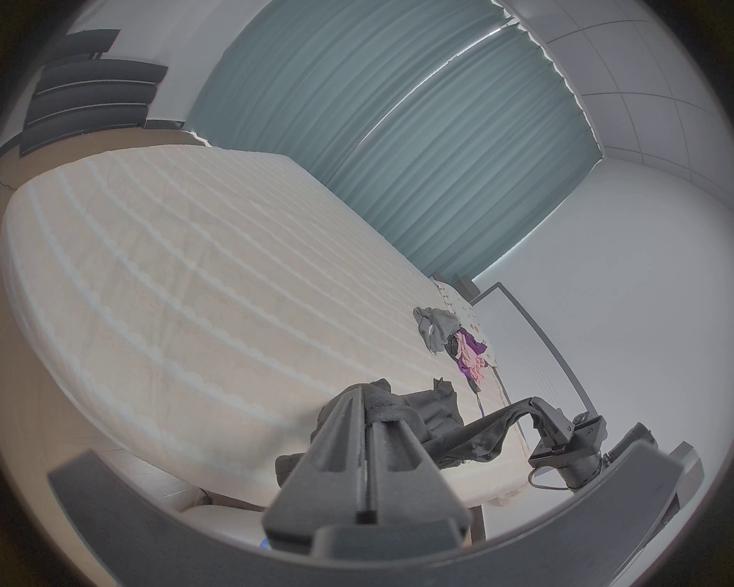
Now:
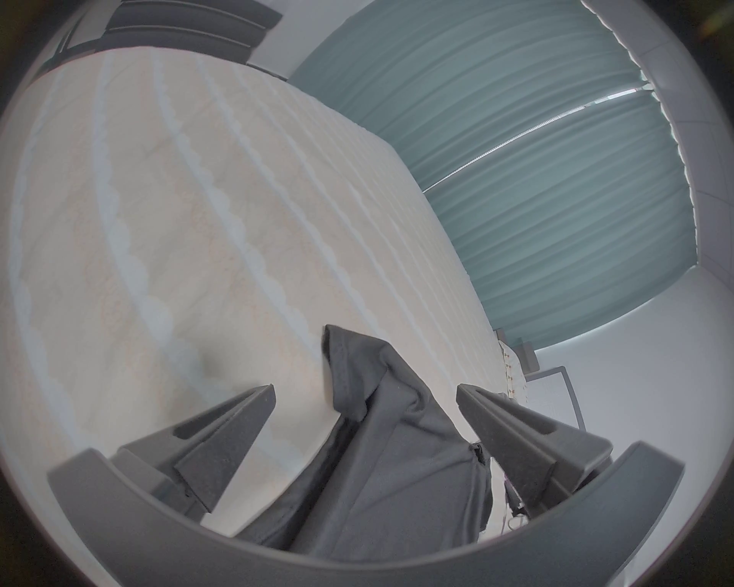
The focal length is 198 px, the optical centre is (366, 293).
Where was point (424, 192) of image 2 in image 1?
[329, 182]
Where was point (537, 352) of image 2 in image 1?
[474, 280]
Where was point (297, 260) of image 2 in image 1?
[233, 240]
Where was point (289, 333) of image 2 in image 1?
[237, 264]
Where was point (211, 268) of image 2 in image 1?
[203, 247]
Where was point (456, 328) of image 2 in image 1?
[357, 266]
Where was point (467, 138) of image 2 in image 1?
[350, 127]
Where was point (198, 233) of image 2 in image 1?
[194, 238]
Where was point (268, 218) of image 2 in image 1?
[217, 228]
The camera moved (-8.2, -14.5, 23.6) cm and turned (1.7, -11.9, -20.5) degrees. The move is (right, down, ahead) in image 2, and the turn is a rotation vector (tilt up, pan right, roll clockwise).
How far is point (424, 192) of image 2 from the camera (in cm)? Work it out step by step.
Match in image 1: (329, 182)
Lens distortion: too large to triangulate
Depth ≈ 129.9 cm
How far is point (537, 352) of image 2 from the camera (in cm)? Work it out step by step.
Match in image 1: (474, 280)
Lens distortion: too large to triangulate
Depth ≈ 141.6 cm
